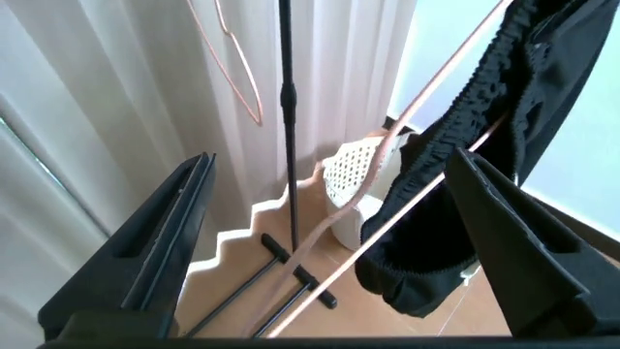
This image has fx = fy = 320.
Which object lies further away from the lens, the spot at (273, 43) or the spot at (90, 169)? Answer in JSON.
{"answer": "spot at (273, 43)"}
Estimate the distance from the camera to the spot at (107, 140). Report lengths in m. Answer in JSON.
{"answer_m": 0.762}
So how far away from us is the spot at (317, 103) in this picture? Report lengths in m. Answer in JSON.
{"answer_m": 1.290}
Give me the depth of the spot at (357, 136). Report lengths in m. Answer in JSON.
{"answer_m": 1.757}
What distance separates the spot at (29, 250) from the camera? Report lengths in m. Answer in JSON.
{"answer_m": 0.756}
